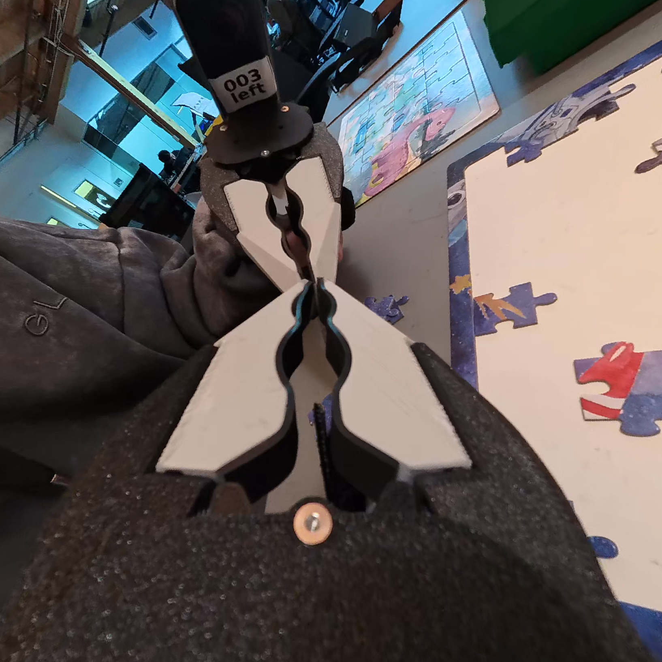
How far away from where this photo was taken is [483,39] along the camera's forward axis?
0.354 meters

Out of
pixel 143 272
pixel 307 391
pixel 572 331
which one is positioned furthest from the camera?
pixel 143 272

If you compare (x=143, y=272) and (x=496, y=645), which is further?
(x=143, y=272)

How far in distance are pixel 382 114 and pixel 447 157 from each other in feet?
0.707

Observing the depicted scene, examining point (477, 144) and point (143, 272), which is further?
point (143, 272)

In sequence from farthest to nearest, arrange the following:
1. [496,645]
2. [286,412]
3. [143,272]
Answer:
[143,272], [286,412], [496,645]

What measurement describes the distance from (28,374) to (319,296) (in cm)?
32.2

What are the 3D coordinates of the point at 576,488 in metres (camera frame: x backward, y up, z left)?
(-0.134, -0.060, -0.095)

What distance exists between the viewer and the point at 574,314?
0.537 feet

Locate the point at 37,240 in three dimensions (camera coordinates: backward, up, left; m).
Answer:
(-0.339, 0.100, 0.322)

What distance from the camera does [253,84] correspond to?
200 millimetres

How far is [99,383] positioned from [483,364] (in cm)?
35.1

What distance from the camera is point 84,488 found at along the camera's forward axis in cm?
6.0

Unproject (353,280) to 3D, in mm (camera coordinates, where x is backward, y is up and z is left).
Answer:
(-307, 49, -20)

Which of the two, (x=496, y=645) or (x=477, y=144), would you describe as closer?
(x=496, y=645)

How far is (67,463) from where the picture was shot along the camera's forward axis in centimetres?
30.7

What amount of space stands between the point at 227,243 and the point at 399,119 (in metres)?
0.279

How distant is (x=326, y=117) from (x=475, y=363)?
66.9 centimetres

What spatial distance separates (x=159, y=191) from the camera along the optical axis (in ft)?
5.935

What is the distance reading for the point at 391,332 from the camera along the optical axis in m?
0.101

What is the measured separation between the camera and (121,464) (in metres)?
0.064

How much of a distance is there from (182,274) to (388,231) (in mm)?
259

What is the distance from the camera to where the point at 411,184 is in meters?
0.319
